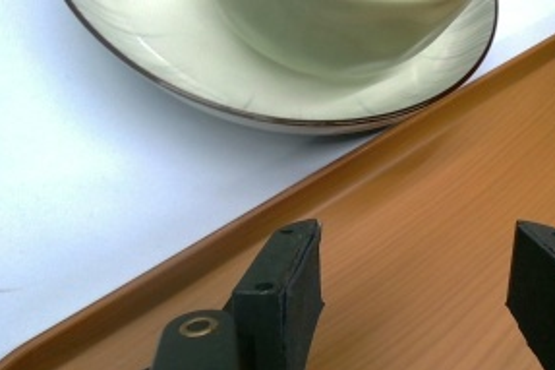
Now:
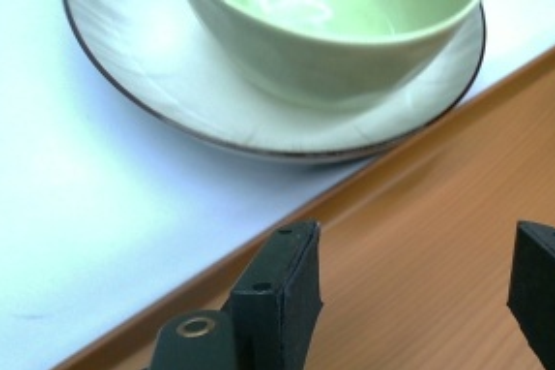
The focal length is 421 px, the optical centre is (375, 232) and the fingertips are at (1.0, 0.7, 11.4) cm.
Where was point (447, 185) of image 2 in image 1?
[454, 166]
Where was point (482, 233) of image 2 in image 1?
[492, 218]
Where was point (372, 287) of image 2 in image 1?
[373, 269]
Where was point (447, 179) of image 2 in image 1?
[454, 160]
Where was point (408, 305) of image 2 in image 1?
[412, 290]
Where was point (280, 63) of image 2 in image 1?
[282, 22]
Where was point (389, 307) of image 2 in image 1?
[391, 291]
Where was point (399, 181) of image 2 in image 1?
[403, 159]
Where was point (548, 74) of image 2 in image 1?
out of view
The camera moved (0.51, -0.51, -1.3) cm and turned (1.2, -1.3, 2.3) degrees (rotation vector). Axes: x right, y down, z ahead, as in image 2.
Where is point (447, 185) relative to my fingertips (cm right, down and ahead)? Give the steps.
Same point in image 1: (454, 166)
Lens distortion: small
Corrected for the turn = (454, 166) rotated by (-1.2, 1.3, -2.3) degrees = (461, 171)
Disparity in x = 461 − 447 = 14 px
Pixels from centre = 461 − 375 = 86 px
Depth = (focal length × move right − pixels from centre × move ahead) / disparity = (421 × 0.51 − 86 × (-1.3)) / 14 = (214.71 − (-111.8)) / 14 = 326.51 / 14 = 23.3 cm
Right of the camera = (x − centre x) × depth / focal length = (447 − 375) × 23.3 / 421 = 4.0 cm
Down from the camera = (y − centre y) × depth / focal length = (185 − 232) × 23.3 / 421 = -2.6 cm
From the fingertips = (right, down, depth) − fingertips = (4.0, -2.6, 23.3) − (1.0, 0.7, 11.4) = (3.0, -3.3, 11.9) cm
Is that point where the fingertips would close? no
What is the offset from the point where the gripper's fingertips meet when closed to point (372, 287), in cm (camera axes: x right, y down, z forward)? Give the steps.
Same point in image 1: (373, 269)
Lens distortion: small, but the point shifts too little to triangulate reliably
Depth ≈ 20.7 cm
Right of the camera = (x − centre x) × depth / focal length = (372 − 375) × 20.7 / 421 = -0.1 cm
Down from the camera = (y − centre y) × depth / focal length = (287 − 232) × 20.7 / 421 = 2.7 cm
From the fingertips = (right, down, depth) − fingertips = (-0.1, 2.7, 20.7) − (1.0, 0.7, 11.4) = (-1.1, 2.0, 9.3) cm
Is that point where the fingertips would close? no
